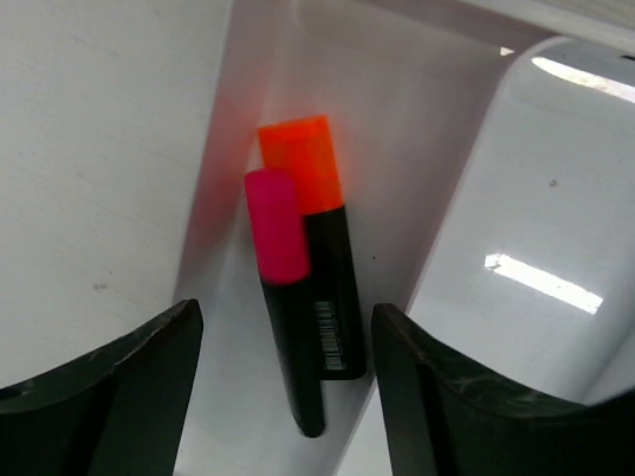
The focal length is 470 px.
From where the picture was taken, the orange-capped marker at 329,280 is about 16.9 cm away.
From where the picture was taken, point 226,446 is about 23.5 cm away.
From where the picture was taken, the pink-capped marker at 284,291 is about 16.5 cm away.
